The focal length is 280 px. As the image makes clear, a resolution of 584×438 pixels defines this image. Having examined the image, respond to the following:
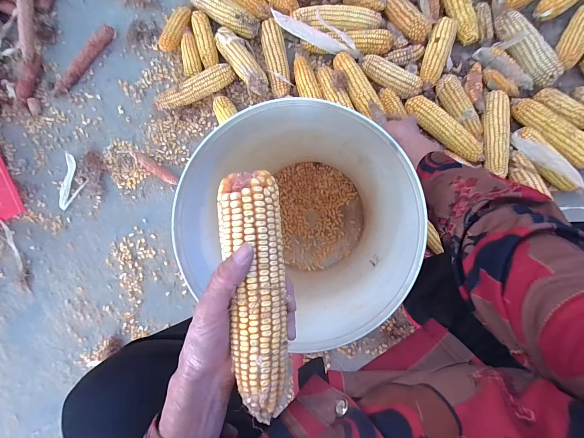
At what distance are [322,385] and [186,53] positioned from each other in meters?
0.738

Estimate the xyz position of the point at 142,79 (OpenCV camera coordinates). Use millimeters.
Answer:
(-374, -351, 701)

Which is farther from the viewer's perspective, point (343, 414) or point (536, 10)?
point (536, 10)

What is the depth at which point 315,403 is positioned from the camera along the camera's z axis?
0.816 ft

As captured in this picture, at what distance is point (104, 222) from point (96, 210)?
3.8 cm

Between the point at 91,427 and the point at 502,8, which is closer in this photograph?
the point at 91,427

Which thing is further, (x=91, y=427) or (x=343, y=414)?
(x=91, y=427)

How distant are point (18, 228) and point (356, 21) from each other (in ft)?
3.279

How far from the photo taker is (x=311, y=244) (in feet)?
2.206

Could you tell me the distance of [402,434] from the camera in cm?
18.4

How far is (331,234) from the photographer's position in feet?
2.184

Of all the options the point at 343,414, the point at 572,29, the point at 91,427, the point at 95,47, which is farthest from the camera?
the point at 95,47

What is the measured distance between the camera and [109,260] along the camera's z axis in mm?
724

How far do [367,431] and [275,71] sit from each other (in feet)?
2.148

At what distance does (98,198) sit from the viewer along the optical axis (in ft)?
2.375

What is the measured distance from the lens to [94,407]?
0.285 meters

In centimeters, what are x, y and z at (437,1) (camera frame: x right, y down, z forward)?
(31.4, -47.1, 60.5)

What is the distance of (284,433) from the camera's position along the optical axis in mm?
239

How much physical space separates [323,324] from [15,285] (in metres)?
0.861

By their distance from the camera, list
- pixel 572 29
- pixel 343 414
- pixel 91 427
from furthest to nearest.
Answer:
pixel 572 29 → pixel 91 427 → pixel 343 414

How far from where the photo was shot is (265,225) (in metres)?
0.222

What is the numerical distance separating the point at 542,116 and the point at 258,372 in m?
0.748

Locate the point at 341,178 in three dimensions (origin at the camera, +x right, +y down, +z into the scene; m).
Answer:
(0.115, -0.095, 0.649)
